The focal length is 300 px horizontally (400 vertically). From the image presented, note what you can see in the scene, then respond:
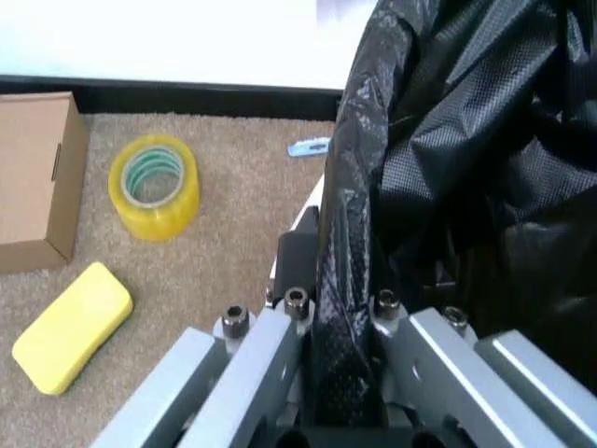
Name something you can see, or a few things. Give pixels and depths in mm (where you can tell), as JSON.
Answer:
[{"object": "yellow sponge", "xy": [69, 322], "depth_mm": 347}, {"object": "garbage bag", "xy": [466, 159]}, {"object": "tape roll", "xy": [154, 187], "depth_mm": 469}]

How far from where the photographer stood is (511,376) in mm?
73

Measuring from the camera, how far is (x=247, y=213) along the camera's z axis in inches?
18.81

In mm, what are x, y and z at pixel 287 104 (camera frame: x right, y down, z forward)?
(-17, -163, 541)

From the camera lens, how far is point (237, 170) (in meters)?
0.506

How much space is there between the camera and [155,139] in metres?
0.458

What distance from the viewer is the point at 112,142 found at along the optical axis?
49.5 cm

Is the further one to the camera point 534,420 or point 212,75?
point 212,75

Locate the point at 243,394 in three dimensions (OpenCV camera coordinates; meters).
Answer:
(-0.012, 0.027, 0.065)

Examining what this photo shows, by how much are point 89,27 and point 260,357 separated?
1.662ft

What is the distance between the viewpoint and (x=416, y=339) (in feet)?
0.259

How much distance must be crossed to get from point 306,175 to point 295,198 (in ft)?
0.140

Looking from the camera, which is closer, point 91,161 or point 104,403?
point 104,403

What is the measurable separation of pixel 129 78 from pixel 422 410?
0.548 meters

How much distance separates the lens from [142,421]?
2.42 inches

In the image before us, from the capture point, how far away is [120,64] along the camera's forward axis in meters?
0.464

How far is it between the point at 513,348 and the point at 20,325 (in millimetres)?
490

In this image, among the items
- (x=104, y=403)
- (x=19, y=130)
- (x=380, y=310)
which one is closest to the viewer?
(x=380, y=310)
